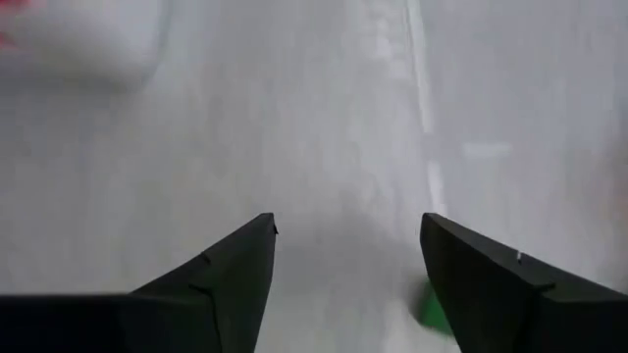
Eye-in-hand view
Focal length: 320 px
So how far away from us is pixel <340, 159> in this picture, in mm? Depth: 200 mm.
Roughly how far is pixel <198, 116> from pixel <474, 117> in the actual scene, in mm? Roughly 178 mm.
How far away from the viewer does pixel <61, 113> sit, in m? Somewhere near 0.22 m.
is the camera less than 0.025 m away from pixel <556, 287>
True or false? False.
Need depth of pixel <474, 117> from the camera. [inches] Looks like 8 in.
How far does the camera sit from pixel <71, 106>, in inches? 9 in.
